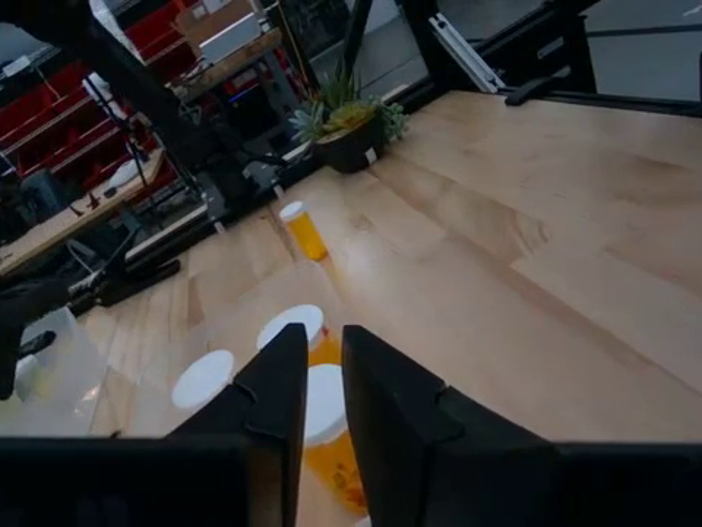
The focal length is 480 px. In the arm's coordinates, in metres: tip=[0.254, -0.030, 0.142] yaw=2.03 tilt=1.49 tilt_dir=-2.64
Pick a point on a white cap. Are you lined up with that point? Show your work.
White cap: pixel (202, 382)
Where the gripper would land, going straight down: below the image
Gap right in the image ≈ -0.114 m
Gap up in the image ≈ 0.140 m
Image right, in the arm's axes = (cos(yaw), sin(yaw)) = (cos(2.03), sin(2.03)) = (-0.443, 0.896)
Image up, in the arm's axes = (-sin(yaw), cos(yaw)) = (-0.896, -0.443)
Move = gap right · image right + gap up · image up = -0.114 · (-0.443, 0.896) + 0.140 · (-0.896, -0.443) = (-0.075, -0.164) m
Target = tip + move = (0.254, -0.030) + (-0.075, -0.164) = (0.179, -0.194) m
Length of the move = √((-0.075)² + (-0.164)²) = 0.180 m
Lined up (within 0.02 m)? 0.180 ≥ 0.02, so no
